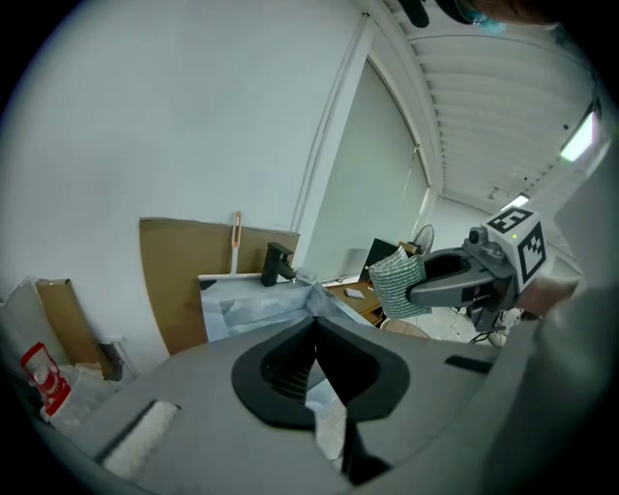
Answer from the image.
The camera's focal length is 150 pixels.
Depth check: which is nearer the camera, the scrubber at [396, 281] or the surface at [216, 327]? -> The scrubber at [396, 281]
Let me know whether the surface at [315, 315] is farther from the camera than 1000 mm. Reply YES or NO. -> NO
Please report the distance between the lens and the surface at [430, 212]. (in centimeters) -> ~338.8 cm
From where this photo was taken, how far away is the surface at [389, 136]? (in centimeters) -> ~117.1 cm
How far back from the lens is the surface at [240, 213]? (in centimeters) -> ~48.5 cm
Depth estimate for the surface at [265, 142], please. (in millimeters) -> ~456 mm
